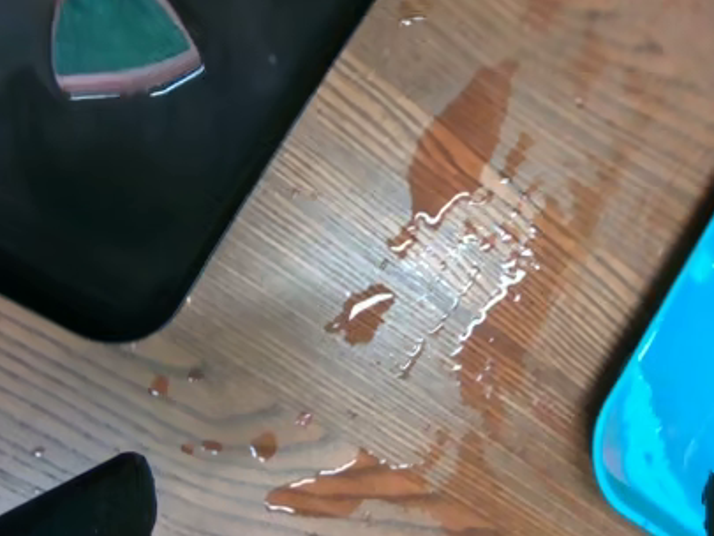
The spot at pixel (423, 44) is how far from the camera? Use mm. Approximately 292 millimetres.
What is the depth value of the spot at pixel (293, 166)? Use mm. Looks like 281 millimetres.
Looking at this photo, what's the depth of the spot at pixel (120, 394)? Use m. Approximately 0.269 metres.
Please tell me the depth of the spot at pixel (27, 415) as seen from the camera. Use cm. Roughly 26.3 centimetres from the viewpoint.
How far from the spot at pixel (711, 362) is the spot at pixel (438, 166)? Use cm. I get 20.6 centimetres.
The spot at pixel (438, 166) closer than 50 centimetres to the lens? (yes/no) Yes
